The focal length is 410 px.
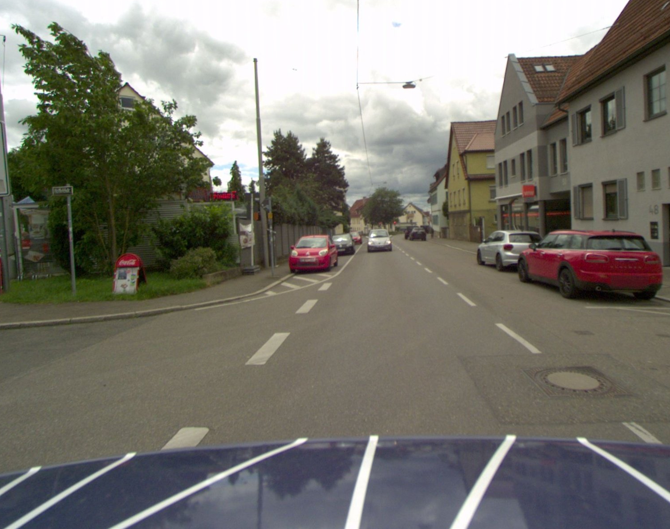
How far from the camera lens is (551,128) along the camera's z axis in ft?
63.7

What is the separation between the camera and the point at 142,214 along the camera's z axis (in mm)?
15046

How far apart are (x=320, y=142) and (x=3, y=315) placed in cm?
4070

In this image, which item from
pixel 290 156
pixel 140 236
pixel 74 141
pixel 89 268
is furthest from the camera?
pixel 290 156

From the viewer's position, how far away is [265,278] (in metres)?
15.5

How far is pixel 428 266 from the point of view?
16.0 metres

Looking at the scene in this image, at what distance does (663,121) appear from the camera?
10851mm

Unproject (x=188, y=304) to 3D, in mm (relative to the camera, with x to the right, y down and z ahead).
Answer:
(-3481, 931, 10432)

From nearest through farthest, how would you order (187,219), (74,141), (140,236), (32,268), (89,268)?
(74,141) → (89,268) → (140,236) → (187,219) → (32,268)

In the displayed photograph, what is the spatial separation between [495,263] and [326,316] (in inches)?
334

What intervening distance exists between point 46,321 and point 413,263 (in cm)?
1257

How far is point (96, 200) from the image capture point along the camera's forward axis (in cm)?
1321

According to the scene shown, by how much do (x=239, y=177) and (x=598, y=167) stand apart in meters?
44.8

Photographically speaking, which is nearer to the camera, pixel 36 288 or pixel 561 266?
pixel 561 266

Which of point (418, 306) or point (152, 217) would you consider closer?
point (418, 306)

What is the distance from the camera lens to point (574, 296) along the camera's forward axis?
786 cm

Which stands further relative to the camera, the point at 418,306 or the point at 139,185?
the point at 139,185

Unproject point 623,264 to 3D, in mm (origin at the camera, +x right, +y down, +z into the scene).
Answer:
(5596, 18, 7308)

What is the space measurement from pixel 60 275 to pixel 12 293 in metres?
2.64

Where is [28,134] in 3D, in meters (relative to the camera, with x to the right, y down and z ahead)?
(-7.42, -3.22, 10.53)

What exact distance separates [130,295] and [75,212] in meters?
3.25

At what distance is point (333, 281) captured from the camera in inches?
532

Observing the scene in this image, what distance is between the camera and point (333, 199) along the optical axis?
44.9m
